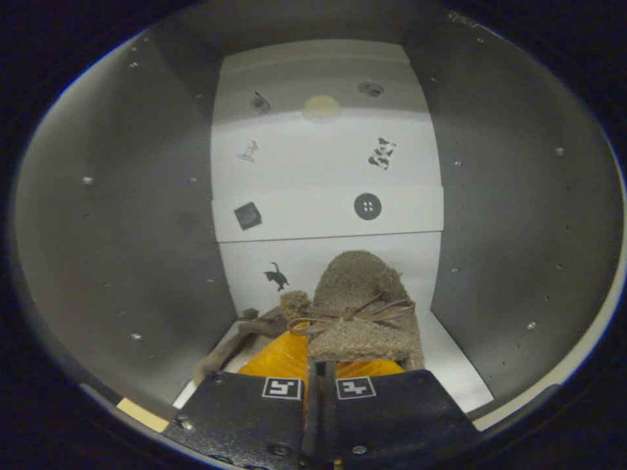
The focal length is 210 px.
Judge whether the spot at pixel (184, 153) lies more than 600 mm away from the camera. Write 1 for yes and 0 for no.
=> 0
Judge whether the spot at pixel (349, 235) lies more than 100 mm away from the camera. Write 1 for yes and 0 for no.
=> 1
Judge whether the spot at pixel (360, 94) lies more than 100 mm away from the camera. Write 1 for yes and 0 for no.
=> 1
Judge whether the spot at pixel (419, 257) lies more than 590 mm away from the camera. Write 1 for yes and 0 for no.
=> 0
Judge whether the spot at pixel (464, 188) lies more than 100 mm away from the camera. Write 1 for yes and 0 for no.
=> 1
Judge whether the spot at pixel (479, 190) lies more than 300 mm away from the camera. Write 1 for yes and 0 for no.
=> 0
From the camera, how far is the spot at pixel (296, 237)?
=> 300 mm.
